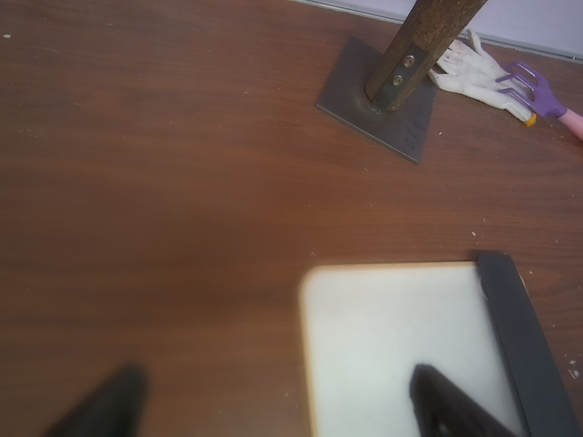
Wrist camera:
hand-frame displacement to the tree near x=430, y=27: 13.9cm to the right, 11.7cm up, 22.6cm forward
